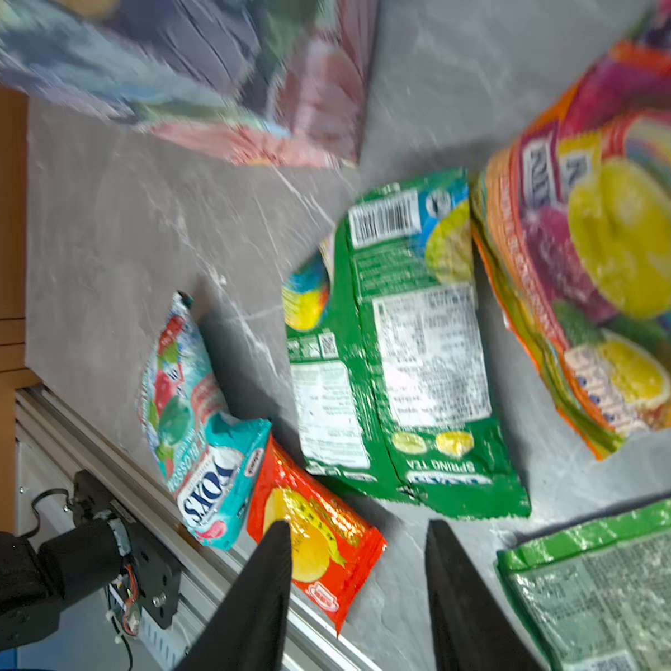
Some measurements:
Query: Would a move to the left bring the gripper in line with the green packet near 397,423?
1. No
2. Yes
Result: 1. No
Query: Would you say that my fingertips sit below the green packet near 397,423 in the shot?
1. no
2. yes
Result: 2. yes
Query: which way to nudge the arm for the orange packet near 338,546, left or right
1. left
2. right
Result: 1. left
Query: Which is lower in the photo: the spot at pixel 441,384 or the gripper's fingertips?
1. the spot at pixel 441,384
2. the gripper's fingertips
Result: 2. the gripper's fingertips
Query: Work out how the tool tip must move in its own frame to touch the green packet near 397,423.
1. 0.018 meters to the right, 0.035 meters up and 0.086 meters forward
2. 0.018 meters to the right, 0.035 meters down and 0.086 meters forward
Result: 2. 0.018 meters to the right, 0.035 meters down and 0.086 meters forward
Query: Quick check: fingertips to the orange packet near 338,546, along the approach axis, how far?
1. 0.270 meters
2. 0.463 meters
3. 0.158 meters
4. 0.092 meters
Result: 4. 0.092 meters
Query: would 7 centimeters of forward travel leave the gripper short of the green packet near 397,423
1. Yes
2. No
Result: 1. Yes
